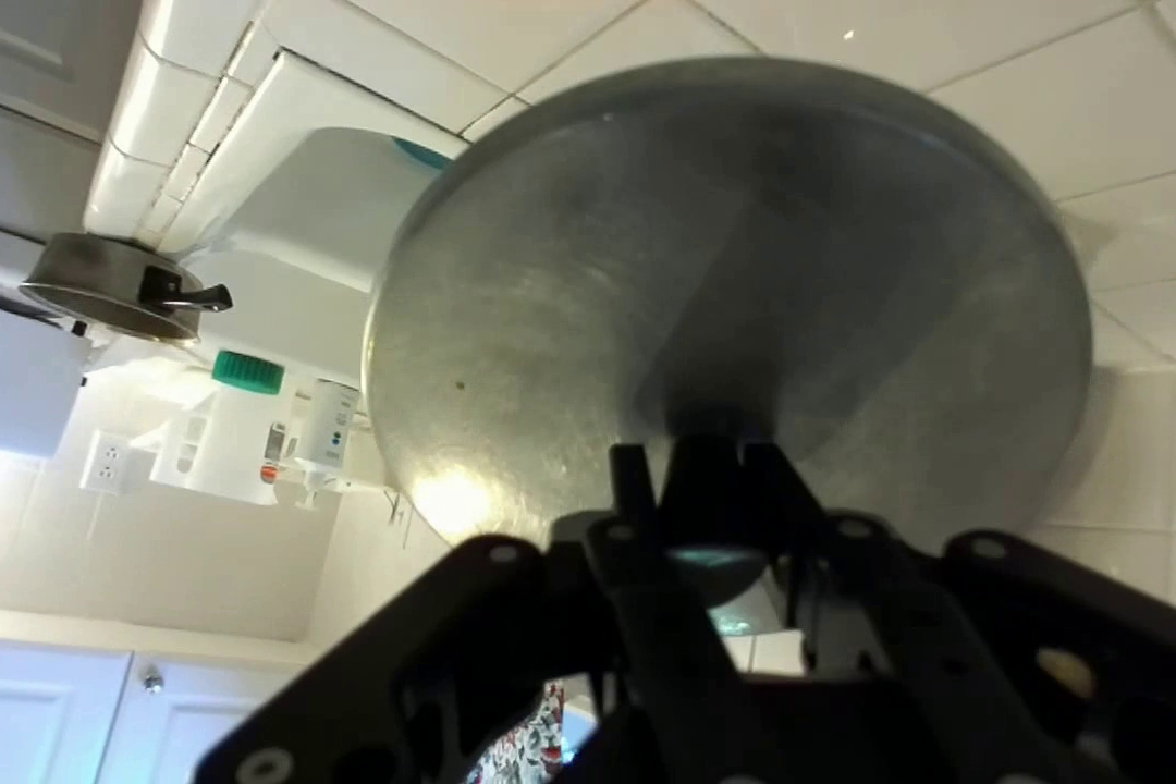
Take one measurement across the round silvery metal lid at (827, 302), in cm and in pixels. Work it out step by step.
Real size ≈ 14.0 cm
Edges: (376, 296), (1087, 307)
Size in the image = √((1087 - 376)² + (307 - 296)²) = 711 px
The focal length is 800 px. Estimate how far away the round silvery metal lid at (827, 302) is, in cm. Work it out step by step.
Distance = focal length × real size / size in the image = 800 × 14.0 / 711 = 15.8 cm
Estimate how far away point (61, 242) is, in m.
0.740
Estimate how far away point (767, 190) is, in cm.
14.2
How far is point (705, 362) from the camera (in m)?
0.168
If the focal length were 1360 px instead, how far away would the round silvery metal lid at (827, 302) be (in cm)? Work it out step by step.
Distance = focal length × real size / size in the image = 1360 × 14.0 / 711 = 26.8 cm
